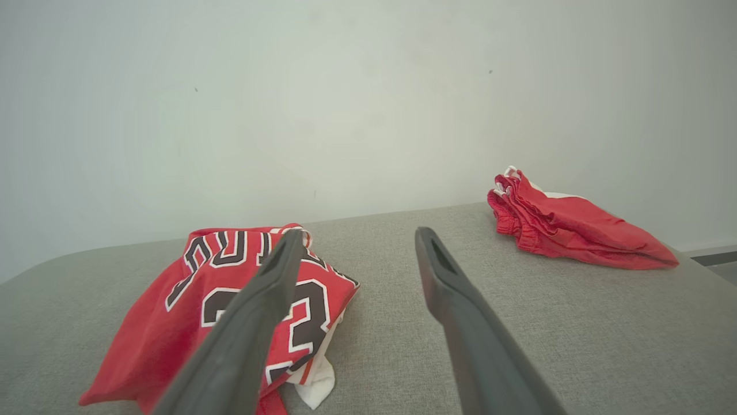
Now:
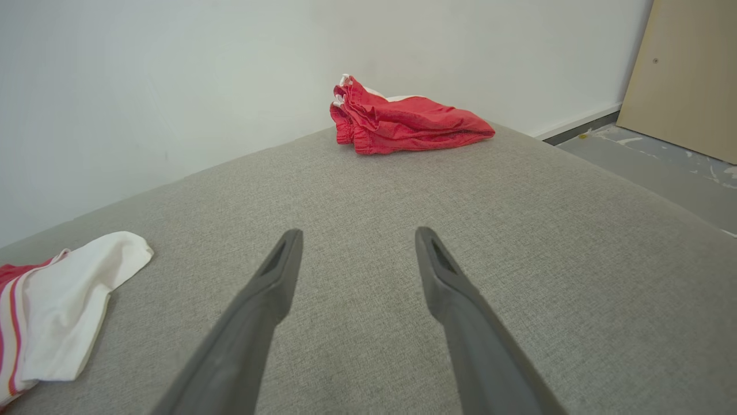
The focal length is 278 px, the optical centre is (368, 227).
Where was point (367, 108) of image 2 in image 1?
[542, 210]
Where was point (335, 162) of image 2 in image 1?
[493, 251]
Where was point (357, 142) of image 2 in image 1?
[524, 239]
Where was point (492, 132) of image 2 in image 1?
[675, 263]
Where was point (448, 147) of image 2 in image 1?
[622, 268]
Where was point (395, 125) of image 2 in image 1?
[571, 235]
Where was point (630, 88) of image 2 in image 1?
out of view
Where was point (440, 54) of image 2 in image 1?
[594, 150]
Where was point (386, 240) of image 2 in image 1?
[566, 362]
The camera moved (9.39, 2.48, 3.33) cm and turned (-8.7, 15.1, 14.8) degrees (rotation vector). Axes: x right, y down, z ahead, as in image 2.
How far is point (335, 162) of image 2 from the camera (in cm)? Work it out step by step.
In image 1: (493, 251)
Lens distortion: small
Corrected for the turn = (493, 251) rotated by (8.7, -15.1, -14.8) degrees = (410, 187)
Parallax in x = 410 − 335 = 75 px
Pixels from centre = 410 − 368 = 42 px
Depth = (focal length × move right − pixels from centre × move ahead) ÷ parallax = (278 × 9.39 − 42 × 3.33) ÷ 75 = (2610.42 − 139.86) ÷ 75 = 2470.56 ÷ 75 = 32.9 cm
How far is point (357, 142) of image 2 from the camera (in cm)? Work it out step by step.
In image 1: (524, 239)
Lens distortion: small
Corrected for the turn = (524, 239) rotated by (8.7, -15.1, -14.8) degrees = (433, 170)
Parallax in x = 433 − 357 = 76 px
Pixels from centre = 433 − 368 = 65 px
Depth = (focal length × move right − pixels from centre × move ahead) ÷ parallax = (278 × 9.39 − 65 × 3.33) ÷ 76 = (2610.42 − 216.45) ÷ 76 = 2393.97 ÷ 76 = 31.5 cm
